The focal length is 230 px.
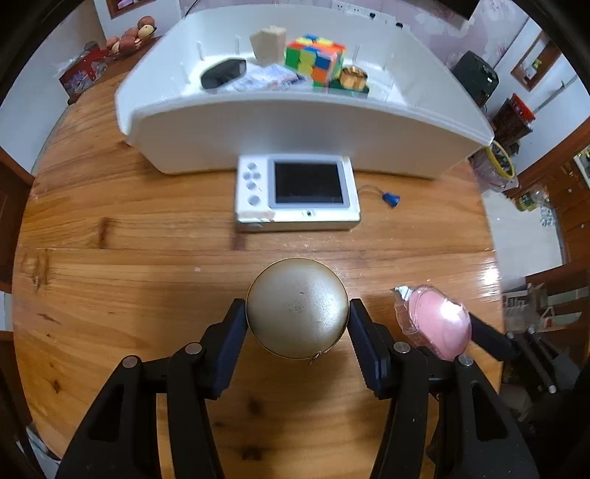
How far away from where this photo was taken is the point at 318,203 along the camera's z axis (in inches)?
6.00

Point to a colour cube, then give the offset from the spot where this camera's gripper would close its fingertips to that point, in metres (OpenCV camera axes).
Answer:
(313,61), offset (0.020, -0.228, 0.047)

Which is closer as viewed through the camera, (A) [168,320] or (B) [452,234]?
(A) [168,320]

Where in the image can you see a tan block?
(268, 45)

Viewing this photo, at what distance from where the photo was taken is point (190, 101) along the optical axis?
0.316ft

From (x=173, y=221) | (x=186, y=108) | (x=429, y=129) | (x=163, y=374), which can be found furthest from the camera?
(x=173, y=221)

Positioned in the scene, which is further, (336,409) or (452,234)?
(452,234)

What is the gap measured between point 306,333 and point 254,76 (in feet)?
0.736

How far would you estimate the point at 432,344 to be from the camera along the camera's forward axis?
120 mm

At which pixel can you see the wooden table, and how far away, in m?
[111, 258], 0.148 m

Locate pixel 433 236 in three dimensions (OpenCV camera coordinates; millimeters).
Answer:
(129, -10, 185)

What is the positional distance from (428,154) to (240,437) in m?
0.272

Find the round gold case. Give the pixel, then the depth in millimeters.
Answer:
(297, 323), 112 millimeters

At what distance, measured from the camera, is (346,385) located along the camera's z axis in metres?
0.143

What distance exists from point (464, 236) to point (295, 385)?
0.215 m

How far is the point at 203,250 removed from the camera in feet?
0.523

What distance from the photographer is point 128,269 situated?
5.82 inches

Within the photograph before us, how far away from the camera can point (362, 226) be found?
0.178m

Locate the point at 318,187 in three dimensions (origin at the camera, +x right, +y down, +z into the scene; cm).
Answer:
(1.6, -4.2, 15.6)

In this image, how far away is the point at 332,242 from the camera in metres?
0.172

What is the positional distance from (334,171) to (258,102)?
0.078m
